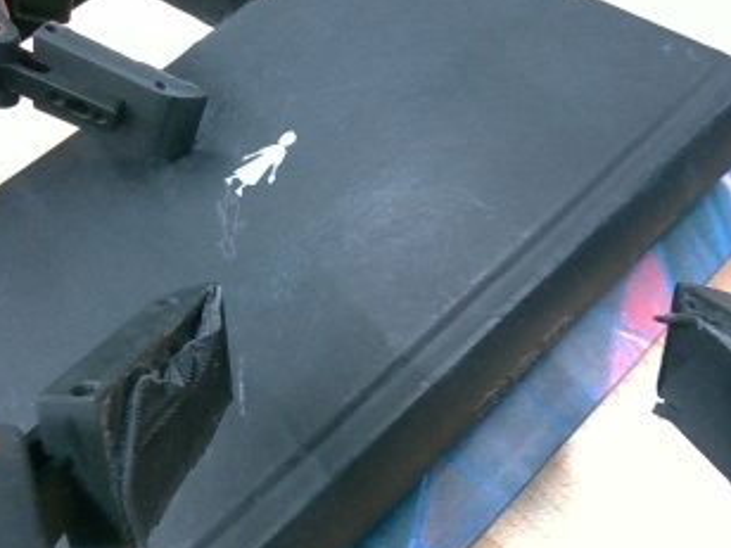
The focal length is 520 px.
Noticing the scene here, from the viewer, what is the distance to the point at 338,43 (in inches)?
6.30

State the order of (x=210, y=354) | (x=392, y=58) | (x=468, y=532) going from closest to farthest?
(x=210, y=354) → (x=468, y=532) → (x=392, y=58)

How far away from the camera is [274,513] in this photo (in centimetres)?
10.1

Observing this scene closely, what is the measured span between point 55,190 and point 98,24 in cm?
24.9

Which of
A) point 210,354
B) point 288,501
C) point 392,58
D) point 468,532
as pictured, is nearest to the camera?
point 210,354

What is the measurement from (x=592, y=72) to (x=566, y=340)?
0.238 feet

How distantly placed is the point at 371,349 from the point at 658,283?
0.088 m

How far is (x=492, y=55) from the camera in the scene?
137 millimetres

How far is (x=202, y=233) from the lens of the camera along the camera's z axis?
0.422 feet

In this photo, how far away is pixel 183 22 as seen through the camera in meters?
0.325

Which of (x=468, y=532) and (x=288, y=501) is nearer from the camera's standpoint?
(x=288, y=501)

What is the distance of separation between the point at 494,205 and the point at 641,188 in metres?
0.035

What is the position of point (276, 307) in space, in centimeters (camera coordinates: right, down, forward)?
(-1.9, 0.7, 11.4)

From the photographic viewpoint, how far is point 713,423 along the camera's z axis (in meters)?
0.071

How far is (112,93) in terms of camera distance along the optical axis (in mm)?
133

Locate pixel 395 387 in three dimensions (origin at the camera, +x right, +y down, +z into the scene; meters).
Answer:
(0.006, 0.024, 0.109)

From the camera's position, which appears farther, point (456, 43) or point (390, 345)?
point (456, 43)

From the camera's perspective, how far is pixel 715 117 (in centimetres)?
11.9

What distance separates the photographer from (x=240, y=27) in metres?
0.175

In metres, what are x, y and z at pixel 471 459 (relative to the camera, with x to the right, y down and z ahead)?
(0.028, 0.048, 0.132)

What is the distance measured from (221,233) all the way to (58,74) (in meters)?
0.056

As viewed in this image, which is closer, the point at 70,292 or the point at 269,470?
the point at 269,470

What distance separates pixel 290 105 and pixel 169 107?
0.106ft
